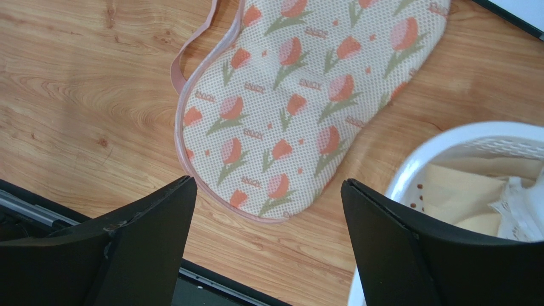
(1) In which lateral direction, left or right, does the basket at pixel <447, 137> sit relative to the gripper?
(A) left
(B) right
Solution: B
(2) How far to the side of the end effector does the bag at pixel <300, 95> lie?
(A) left 3.2 centimetres
(B) right 3.2 centimetres
Solution: B
(3) Forward distance along the gripper's axis, fingertips to the basket at pixel <447, 137>?
(A) 5.2 centimetres
(B) 3.0 centimetres
Solution: A
